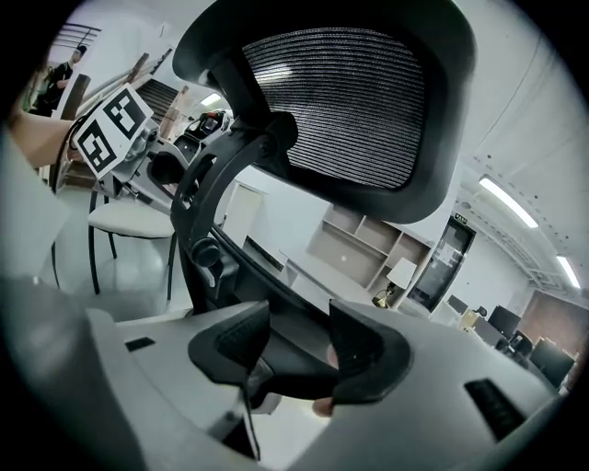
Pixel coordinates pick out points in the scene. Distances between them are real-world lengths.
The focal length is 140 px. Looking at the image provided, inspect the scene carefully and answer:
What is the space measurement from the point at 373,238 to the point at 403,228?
24.6 centimetres

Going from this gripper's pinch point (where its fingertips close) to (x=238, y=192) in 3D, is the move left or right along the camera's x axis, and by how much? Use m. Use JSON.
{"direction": "left", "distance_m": 0.606}

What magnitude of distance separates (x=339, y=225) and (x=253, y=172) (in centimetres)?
136.9

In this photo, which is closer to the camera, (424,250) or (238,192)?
(424,250)

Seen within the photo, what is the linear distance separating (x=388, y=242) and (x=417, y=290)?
134.41 inches

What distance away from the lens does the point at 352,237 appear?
1.147 m

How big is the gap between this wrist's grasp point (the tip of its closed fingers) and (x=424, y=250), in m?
1.213

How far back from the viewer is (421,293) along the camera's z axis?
2789 mm

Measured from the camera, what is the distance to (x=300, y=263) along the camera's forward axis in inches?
38.92

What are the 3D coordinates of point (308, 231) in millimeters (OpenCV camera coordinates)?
(106, -27, 1283)

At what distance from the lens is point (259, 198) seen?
1445mm

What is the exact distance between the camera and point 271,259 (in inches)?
63.44

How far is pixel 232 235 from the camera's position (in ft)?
4.778

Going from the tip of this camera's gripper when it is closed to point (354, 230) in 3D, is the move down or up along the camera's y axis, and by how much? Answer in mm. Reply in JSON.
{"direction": "up", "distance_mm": 85}

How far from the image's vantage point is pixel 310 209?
127.7 cm

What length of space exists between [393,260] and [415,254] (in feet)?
0.610

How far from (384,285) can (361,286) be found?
0.191 metres

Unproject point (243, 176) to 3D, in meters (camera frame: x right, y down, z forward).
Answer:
(-0.795, -0.857, 1.887)

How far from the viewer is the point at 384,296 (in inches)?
33.69

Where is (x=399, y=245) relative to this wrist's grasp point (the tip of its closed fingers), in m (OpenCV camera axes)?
(0.785, 0.030, 0.811)

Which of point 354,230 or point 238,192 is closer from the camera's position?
point 354,230

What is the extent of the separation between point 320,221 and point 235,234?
0.936 metres

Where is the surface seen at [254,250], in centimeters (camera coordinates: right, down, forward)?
(-54.7, 21.0, 172.3)

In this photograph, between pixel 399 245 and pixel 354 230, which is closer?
pixel 399 245

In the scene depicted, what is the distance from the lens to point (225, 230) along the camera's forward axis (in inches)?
56.18
